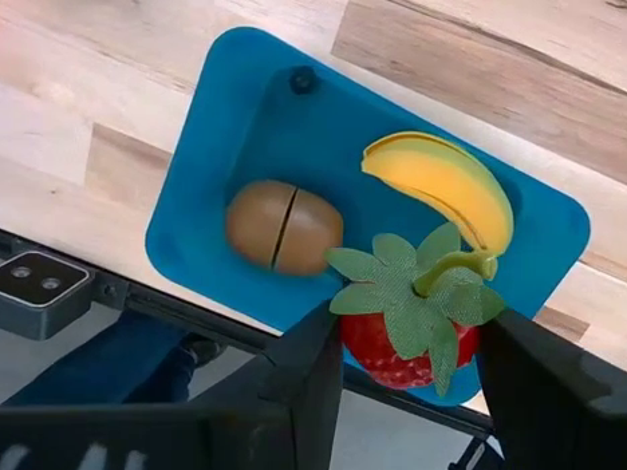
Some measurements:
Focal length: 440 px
Depth estimate for the strawberry at pixel (401,374), please. Use centimeters.
Somewhere near 9.4 cm.

Tell me if the banana at pixel (413,160) would slide into a 8 cm opening without touching the sides. True or false?
True

How long would a straight line from the banana at pixel (413,160) to the strawberry at pixel (401,374) be? Use centimeters.
Around 14.7 cm.

What's the overall length of the banana at pixel (413,160)? Use centimeters.
My estimate is 8.6 cm.

